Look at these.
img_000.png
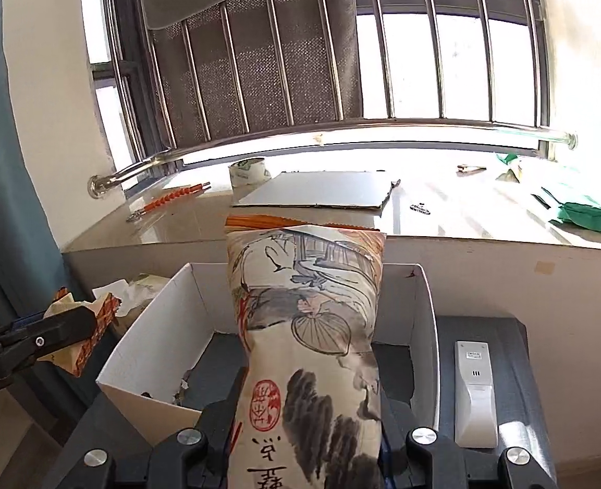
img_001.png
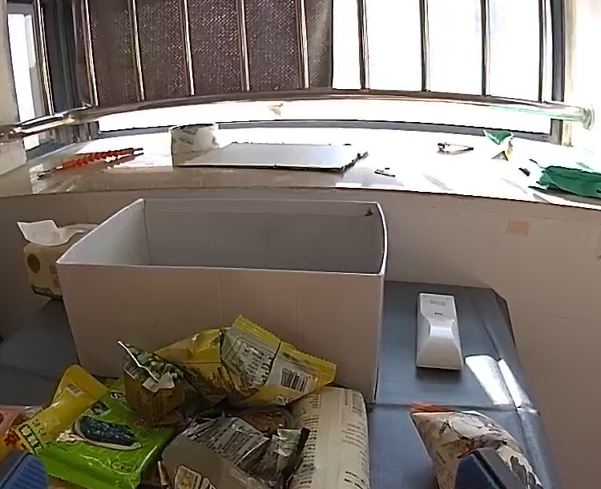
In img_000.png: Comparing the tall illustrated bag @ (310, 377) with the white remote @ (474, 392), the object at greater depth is the white remote.
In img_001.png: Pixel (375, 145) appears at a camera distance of 36 inches.
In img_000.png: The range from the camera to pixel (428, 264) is 15 inches.
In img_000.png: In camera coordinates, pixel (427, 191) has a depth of 20 inches.
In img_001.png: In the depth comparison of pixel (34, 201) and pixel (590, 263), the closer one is pixel (590, 263).
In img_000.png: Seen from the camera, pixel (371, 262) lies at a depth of 4 inches.
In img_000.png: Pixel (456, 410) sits 11 inches from the camera.
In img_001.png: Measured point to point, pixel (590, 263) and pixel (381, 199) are 12 inches apart.
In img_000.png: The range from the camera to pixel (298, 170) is 29 inches.
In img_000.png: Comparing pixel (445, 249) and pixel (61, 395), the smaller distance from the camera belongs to pixel (445, 249).
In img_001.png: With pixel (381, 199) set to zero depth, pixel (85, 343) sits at -7 inches.
